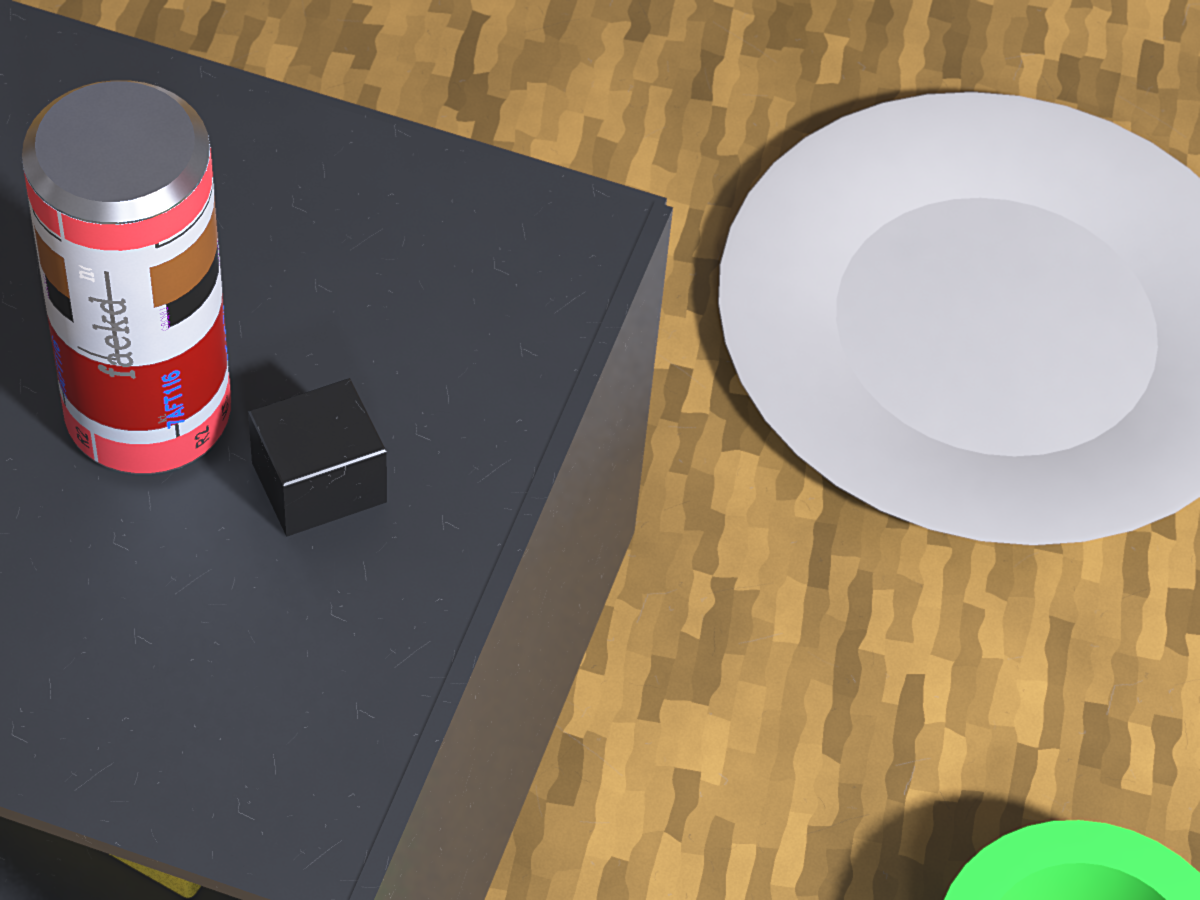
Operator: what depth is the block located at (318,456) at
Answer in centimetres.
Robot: About 90.4 centimetres.
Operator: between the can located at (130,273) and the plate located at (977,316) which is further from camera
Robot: The plate.
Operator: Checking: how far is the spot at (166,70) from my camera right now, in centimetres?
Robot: About 102.9 centimetres.
